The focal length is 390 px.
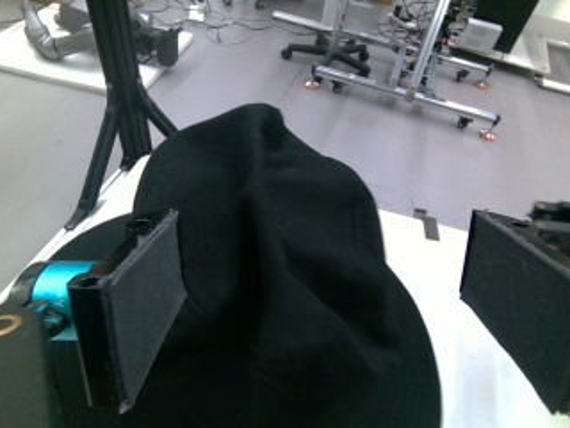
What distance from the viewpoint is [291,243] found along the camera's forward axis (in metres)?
0.181

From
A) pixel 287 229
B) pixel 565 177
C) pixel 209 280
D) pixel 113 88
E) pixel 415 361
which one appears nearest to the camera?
pixel 209 280

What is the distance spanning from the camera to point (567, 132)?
1.978 metres

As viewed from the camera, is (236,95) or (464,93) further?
(464,93)

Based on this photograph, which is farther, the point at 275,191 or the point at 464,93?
the point at 464,93

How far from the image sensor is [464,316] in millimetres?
466

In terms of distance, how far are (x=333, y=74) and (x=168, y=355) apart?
76.43 inches

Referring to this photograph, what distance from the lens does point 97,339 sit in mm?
68

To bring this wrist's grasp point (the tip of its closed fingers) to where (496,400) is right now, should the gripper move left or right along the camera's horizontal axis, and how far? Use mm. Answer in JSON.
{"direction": "right", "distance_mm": 212}

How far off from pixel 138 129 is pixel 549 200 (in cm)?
163.3

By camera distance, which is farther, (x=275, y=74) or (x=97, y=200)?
(x=275, y=74)

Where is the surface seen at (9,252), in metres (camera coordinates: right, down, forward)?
(-0.832, 0.116, 1.158)

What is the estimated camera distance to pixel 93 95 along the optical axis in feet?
5.686

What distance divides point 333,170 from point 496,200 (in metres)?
1.562

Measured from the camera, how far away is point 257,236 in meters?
0.152

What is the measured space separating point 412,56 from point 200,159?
2.331 meters

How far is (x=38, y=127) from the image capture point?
155.1cm

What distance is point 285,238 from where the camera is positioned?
7.17 inches

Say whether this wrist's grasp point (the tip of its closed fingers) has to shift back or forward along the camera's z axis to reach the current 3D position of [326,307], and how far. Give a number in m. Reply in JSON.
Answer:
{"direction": "forward", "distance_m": 0.031}

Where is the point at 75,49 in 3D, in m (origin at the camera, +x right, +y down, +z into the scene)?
(-0.987, -0.776, 1.807)

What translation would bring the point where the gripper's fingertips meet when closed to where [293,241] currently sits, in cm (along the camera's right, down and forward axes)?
(-0.6, 0.6, 6.9)

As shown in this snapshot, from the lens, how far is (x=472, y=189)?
1.578 meters

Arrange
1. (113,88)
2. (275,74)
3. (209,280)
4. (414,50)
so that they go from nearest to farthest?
1. (209,280)
2. (113,88)
3. (275,74)
4. (414,50)

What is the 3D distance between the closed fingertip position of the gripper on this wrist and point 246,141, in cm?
7.9

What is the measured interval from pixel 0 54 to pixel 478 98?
8.005 feet

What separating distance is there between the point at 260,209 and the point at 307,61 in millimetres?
2189

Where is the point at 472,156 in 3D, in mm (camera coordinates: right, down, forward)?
(847, -261, 1739)
